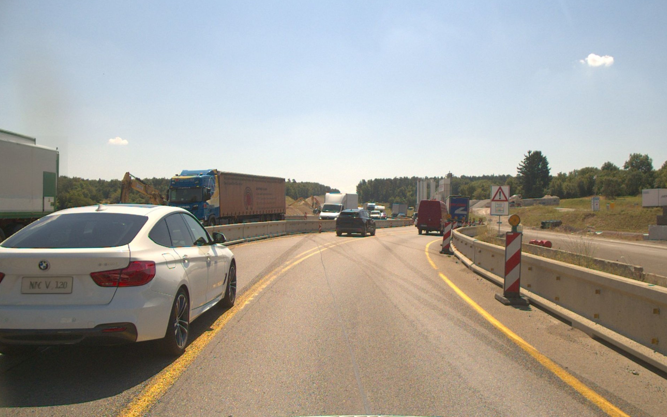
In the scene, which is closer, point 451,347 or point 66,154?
point 451,347

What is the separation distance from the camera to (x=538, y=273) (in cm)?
1013

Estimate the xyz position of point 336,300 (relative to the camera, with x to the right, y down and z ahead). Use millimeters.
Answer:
(56, 1507, 9826)

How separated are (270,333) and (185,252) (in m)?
1.65

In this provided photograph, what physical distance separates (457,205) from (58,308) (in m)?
71.6

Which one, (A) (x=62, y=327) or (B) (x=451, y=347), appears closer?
(A) (x=62, y=327)

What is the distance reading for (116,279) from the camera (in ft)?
14.2

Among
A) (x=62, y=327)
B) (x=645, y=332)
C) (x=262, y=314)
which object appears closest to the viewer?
(x=62, y=327)

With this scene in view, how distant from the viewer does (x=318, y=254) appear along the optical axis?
19.7 metres

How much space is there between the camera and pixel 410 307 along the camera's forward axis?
9291 mm

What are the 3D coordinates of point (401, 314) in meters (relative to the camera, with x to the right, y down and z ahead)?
(1.05, 1.55, 8.74)

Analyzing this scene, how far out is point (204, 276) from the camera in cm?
680

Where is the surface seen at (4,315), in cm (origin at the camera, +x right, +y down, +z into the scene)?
(-232, 72, 404)

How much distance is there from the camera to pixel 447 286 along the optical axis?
11997 millimetres

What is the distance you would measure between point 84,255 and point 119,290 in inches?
13.9

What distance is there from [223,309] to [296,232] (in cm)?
2695

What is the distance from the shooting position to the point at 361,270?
14.6m

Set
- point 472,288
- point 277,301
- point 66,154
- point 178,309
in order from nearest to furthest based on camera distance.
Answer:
point 178,309 < point 277,301 < point 472,288 < point 66,154

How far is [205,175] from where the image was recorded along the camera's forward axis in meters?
36.3

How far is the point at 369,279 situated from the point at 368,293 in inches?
83.4

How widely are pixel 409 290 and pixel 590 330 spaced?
4.32m

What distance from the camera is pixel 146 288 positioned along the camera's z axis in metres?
4.79

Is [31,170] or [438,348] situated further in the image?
[31,170]
